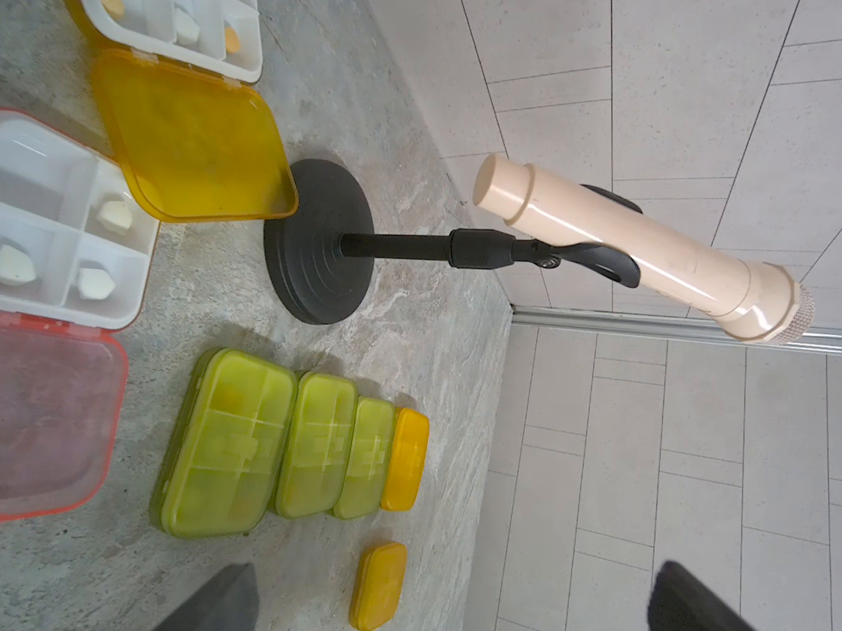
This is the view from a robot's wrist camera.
Seen from the wrist camera, if the arm fetches the orange lid and brings it back to the gripper's starting point, is the trip back a move to the left?
1. yes
2. no
-> 2
Of two statements, 'the orange lid is left of the centre' and 'the orange lid is right of the centre', which is true, the second or the first?
1. the second
2. the first
-> 2
